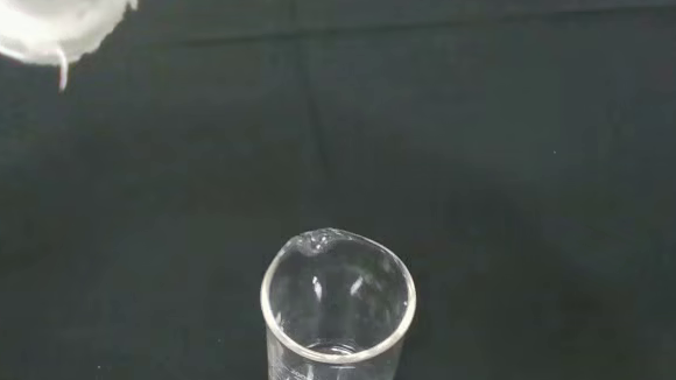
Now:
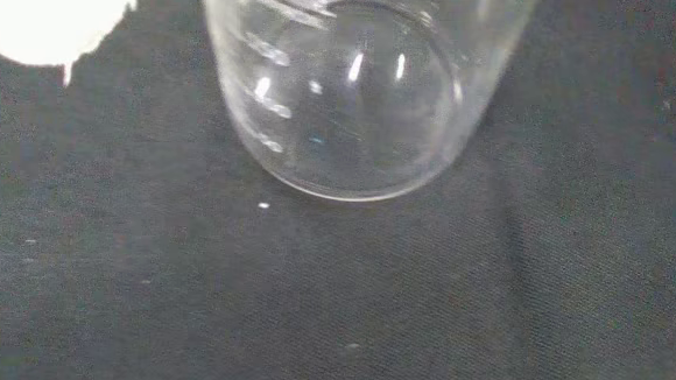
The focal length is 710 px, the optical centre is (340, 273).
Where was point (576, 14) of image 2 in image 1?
[432, 346]
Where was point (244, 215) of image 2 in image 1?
out of view
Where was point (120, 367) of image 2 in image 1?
out of view
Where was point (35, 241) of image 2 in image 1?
out of view
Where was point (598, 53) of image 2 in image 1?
[443, 365]
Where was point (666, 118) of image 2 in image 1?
out of view
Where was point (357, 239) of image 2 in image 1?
out of view
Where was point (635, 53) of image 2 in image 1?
[460, 364]
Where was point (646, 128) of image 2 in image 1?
out of view
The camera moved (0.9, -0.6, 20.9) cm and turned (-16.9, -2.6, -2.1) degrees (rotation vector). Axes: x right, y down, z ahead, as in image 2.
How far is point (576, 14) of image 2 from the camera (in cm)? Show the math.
Same point in image 1: (432, 346)
Lens distortion: small
Without the rotation = (432, 346) rotated by (16.9, 2.6, 2.1) degrees = (468, 138)
Parallax in y = 138 - 14 = 124 px
Pixels from centre = 138 - 273 = -135 px
Depth = (focal length * move down - pixels from centre * move ahead) / parallax = (710 * (-0.6) - (-135) * 20.9) / 124 = (-426 - (-2821.5)) / 124 = 2395.5 / 124 = 19.3 cm
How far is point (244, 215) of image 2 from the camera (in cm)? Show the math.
Same point in image 1: out of view, so can't triangulate
Estimated depth: about 17.1 cm
